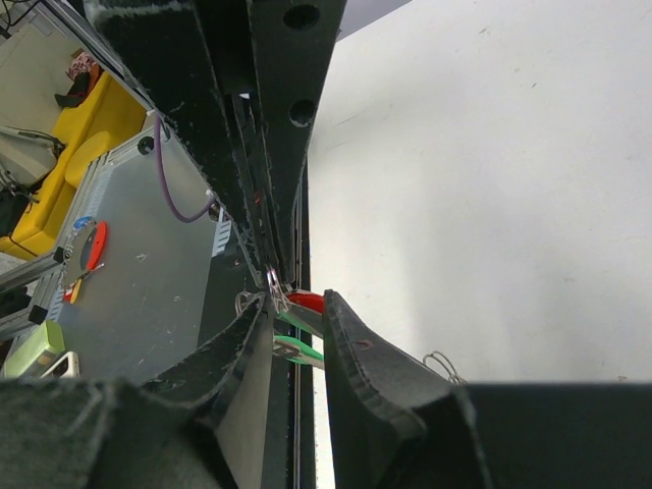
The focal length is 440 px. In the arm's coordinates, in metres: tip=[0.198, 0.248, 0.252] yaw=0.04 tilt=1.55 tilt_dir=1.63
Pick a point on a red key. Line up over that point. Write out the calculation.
Red key: at (308, 301)
Going straight down, the gripper lands at: (474, 449)
Offset right in the picture ≈ -0.008 m
Offset up in the picture ≈ 0.013 m
Picture right, in the arm's axes = (cos(yaw), sin(yaw)) = (cos(0.04), sin(0.04)) = (0.999, 0.040)
Picture up, in the arm's axes = (-sin(yaw), cos(yaw)) = (-0.040, 0.999)
Move = offset right × picture right + offset up × picture up = -0.008 × (0.999, 0.040) + 0.013 × (-0.040, 0.999) = (-0.009, 0.013) m
Goal = tip + move = (0.198, 0.248) + (-0.009, 0.013) = (0.189, 0.261) m
Distance to move = √((-0.009)² + 0.013²) = 0.016 m
Already lined up (within 0.02 m)? 0.016 < 0.02, so yes
